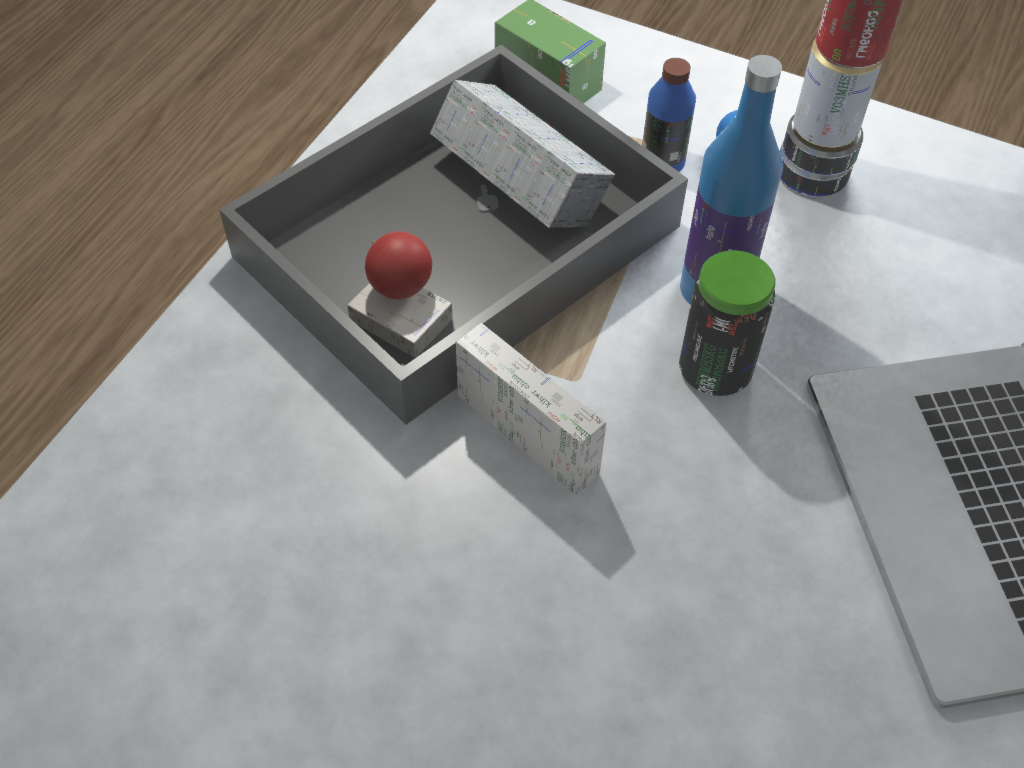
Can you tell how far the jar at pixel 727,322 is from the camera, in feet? About 3.7 feet.
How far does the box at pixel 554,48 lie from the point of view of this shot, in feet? Depth: 4.7 feet.
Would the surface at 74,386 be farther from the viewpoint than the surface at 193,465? Yes.
